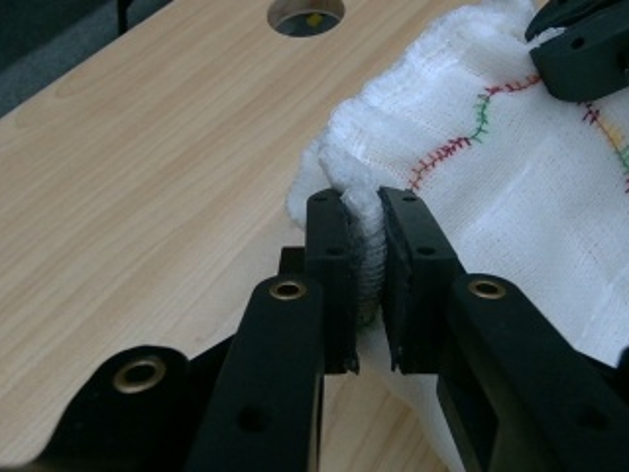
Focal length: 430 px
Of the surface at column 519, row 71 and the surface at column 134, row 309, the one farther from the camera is the surface at column 134, row 309.
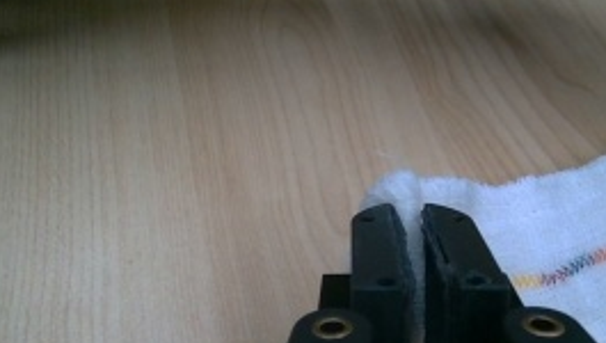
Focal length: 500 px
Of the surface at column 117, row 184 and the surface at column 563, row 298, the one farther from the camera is the surface at column 117, row 184.
